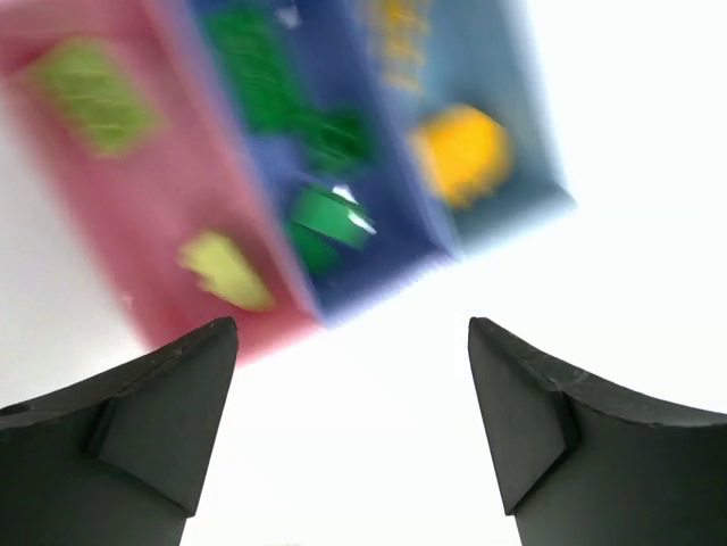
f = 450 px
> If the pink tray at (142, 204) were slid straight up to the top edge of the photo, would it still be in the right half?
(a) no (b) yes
a
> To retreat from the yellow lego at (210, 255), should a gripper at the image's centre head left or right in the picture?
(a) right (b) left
a
